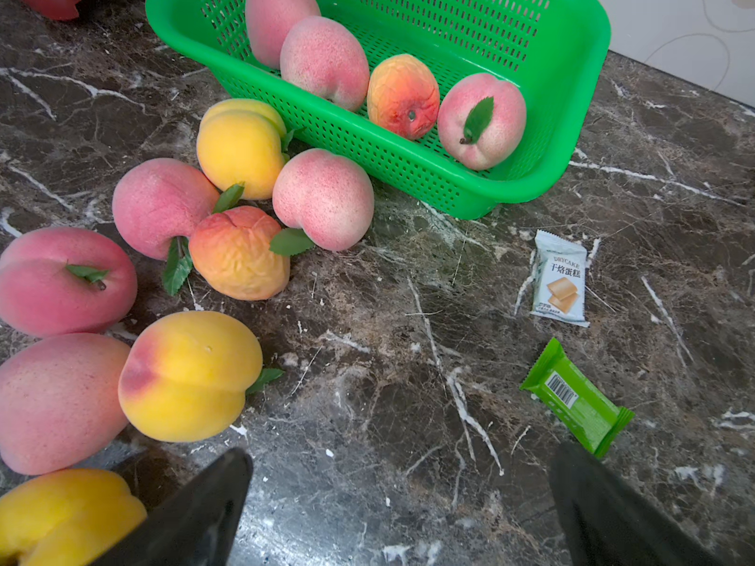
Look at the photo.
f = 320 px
To line the white snack packet at (561, 256) up vertically with the pink peach at (164, 195) in the picture, must the white snack packet at (561, 256) slide to the left?

Yes.

If the camera wanted to lean toward the pink peach at (164, 195), which way would it lean, right or left?

Left.

For a narrow frame that holds only half the photo, right or left, which half should go in so the white snack packet at (561, 256) is excluded?

Left.

If the image is rotated 180 degrees, which side of the green wrapper at (561, 386) does the yellow peach at (196, 360) end up on: right or left?

Right.

If a cover slid in from the right edge of the image, would the yellow peach at (196, 360) be hidden before or after the green wrapper at (561, 386)?

After.

Would the green basket at (539, 44) appear on the right or left if this photo were shown mirrored?

Left.

